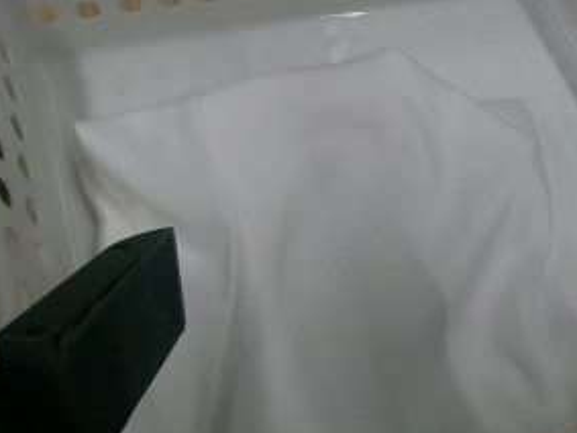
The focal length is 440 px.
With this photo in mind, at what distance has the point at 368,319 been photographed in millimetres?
130

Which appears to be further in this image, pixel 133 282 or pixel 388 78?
pixel 388 78

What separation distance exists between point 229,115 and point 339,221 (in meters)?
0.055

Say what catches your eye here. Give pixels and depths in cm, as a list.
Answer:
- white cloth [351, 250]: 13.6 cm

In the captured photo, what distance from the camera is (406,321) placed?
0.128 m

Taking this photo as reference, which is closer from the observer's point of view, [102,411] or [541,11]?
[102,411]

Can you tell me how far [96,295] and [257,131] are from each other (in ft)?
0.316

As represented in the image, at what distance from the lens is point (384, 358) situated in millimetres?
127

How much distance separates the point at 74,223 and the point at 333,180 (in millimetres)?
95

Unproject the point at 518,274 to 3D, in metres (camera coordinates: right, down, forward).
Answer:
(0.073, 0.018, 0.132)

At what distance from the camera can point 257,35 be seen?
8.06 inches

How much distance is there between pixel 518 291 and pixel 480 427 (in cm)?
4.2

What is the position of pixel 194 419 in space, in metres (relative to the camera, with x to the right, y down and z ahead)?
(-0.029, 0.064, 0.144)

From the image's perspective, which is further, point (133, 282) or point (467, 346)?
point (467, 346)

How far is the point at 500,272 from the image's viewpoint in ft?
0.432

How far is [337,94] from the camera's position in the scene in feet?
0.493

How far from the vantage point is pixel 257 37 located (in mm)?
204

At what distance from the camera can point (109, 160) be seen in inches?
6.25
